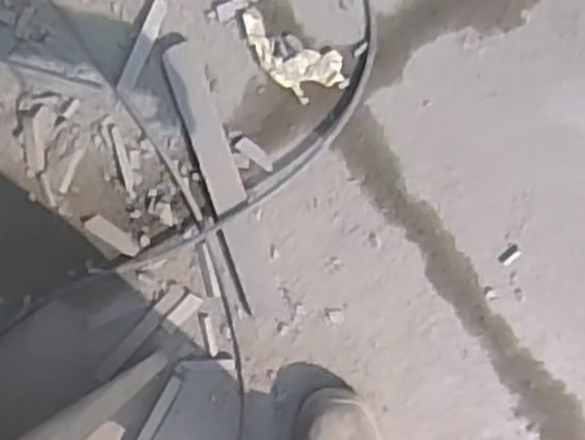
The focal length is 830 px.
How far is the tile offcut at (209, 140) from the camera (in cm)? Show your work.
Edge pixels: (175, 43), (232, 207)
Physical size ≈ 21.5 cm
Size in the image = √((232 − 175)² + (207 − 43)²) = 174 px
Distance = focal length × physical size ÷ size in the image = 830 × 21.5 ÷ 174 = 102.6 cm
